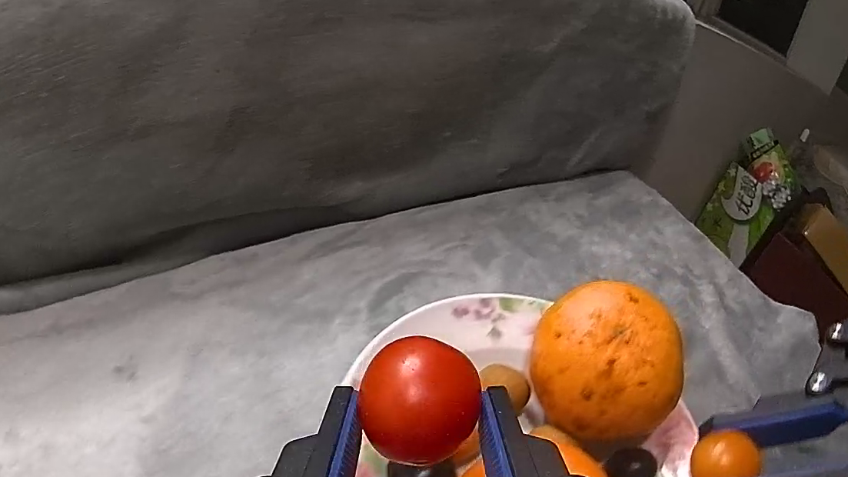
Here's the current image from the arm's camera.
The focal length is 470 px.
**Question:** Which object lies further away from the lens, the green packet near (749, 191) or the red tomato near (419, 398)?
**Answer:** The green packet

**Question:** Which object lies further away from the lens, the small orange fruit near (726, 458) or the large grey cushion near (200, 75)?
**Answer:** The large grey cushion

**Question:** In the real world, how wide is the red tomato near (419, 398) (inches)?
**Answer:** Approx. 1.2 in

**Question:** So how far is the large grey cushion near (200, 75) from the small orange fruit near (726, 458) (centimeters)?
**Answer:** Approx. 25.4 cm

